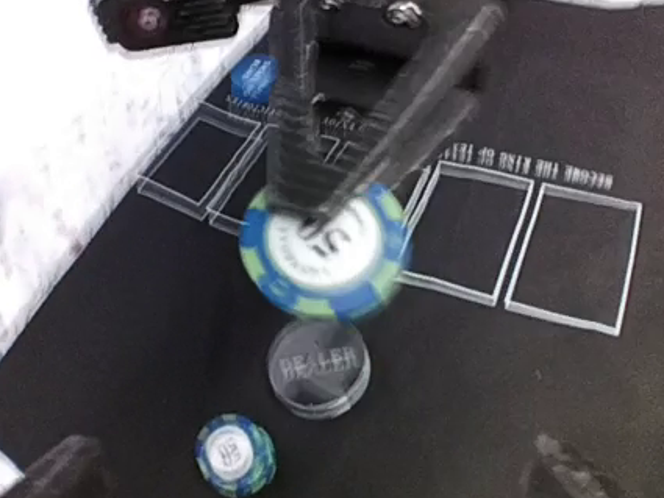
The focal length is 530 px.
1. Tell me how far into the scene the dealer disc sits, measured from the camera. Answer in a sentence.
The z-distance from the camera to the dealer disc is 30.6 cm.
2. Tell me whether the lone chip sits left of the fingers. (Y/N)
Y
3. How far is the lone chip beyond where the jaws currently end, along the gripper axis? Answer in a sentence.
In the pointing direction, the distance still to close between the jaws and the lone chip is 12.1 cm.
